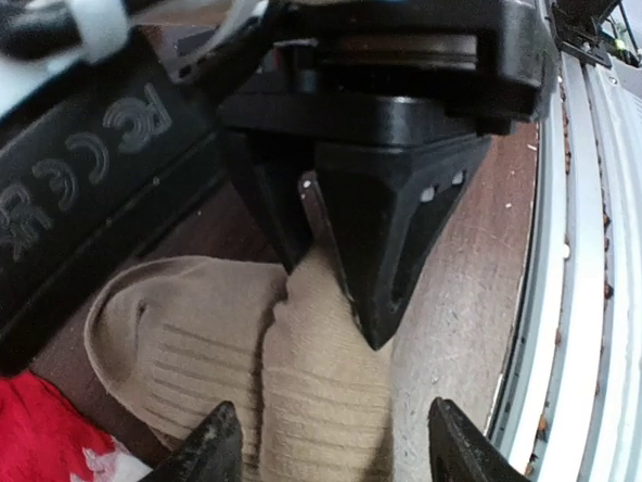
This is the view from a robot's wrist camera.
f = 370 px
### Is the red sock at (x=58, y=438) closer to the image's left edge than to its right edge?
yes

### If the tan-brown sock at (x=325, y=428) tows the red sock at (x=58, y=438) behind it, which way is the pair heading in the image, left or right?
right

